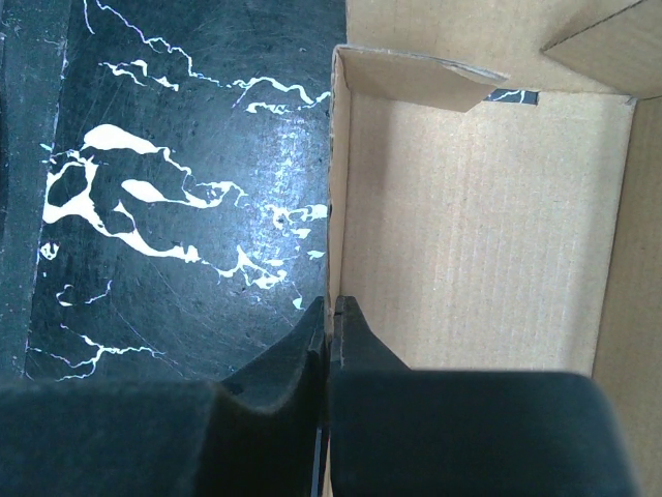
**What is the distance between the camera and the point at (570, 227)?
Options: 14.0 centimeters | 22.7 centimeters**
14.0 centimeters

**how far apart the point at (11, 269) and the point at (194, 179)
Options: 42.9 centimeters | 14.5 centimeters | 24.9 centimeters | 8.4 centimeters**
8.4 centimeters

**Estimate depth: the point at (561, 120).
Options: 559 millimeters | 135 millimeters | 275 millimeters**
135 millimeters

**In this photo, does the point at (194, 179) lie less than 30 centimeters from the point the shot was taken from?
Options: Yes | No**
Yes

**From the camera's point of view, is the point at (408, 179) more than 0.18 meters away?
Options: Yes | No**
No

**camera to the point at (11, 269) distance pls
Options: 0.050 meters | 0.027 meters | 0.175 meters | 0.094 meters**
0.175 meters

